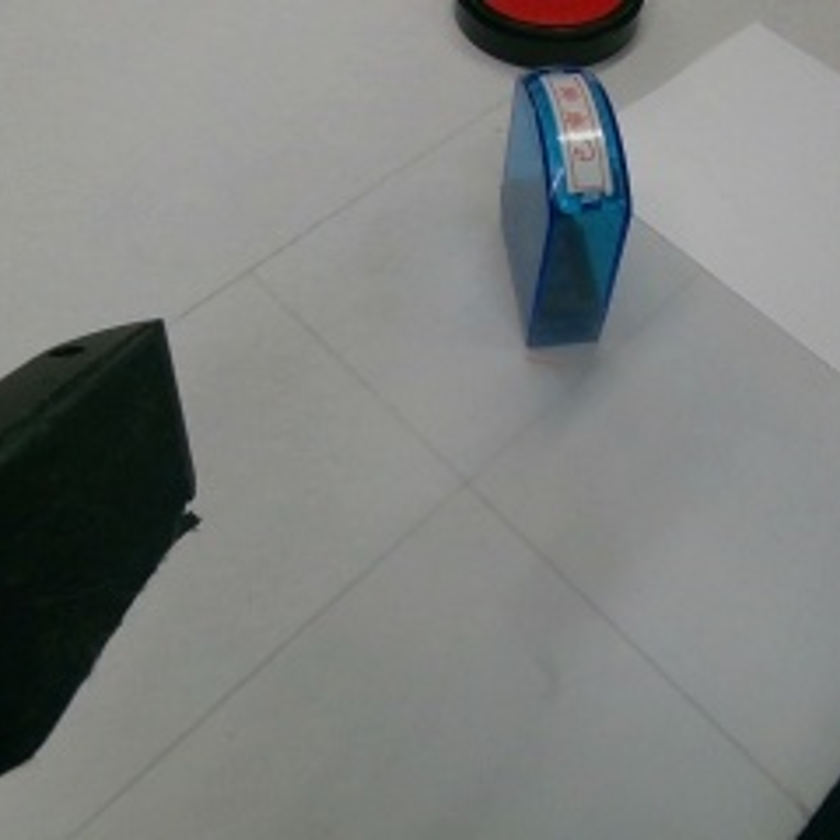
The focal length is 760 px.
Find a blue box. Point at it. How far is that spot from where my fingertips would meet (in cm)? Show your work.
Where the fingertips would meet: pixel (544, 387), depth ≈ 10.8 cm
Blue box: pixel (565, 183), depth ≈ 17.2 cm
Ahead = object depth - fingertip depth = 17.2 - 10.8 = 6.4 cm
Right of the fingertips ≈ 0.8 cm
Down from the fingertips ≈ -4.9 cm
Total distance = sqrt(ahead^2 + right^2 + down^2) = sqrt(6.4^2 + 0.8^2 + (-4.9)^2) = 8.1 cm
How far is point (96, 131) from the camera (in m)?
0.242
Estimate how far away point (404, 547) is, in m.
0.184
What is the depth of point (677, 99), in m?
0.261
